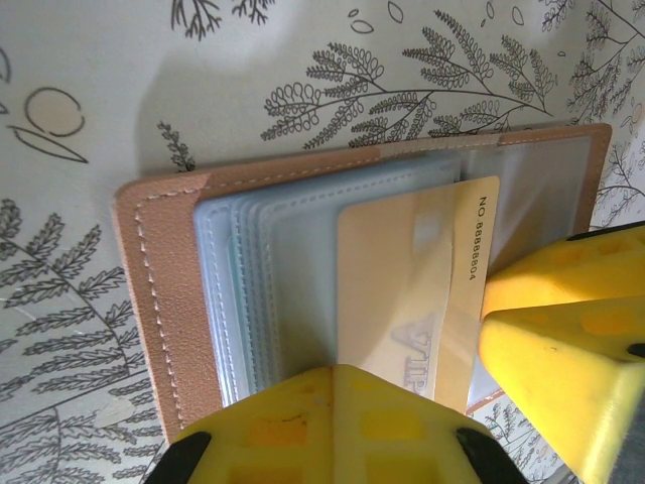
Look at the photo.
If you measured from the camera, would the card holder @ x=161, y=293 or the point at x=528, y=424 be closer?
the card holder @ x=161, y=293
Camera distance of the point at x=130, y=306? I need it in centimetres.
7.5cm
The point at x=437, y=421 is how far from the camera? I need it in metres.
0.065m
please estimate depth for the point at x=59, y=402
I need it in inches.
2.9in
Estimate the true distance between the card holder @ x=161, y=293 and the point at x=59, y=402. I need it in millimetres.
27mm
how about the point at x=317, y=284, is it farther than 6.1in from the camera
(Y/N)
N
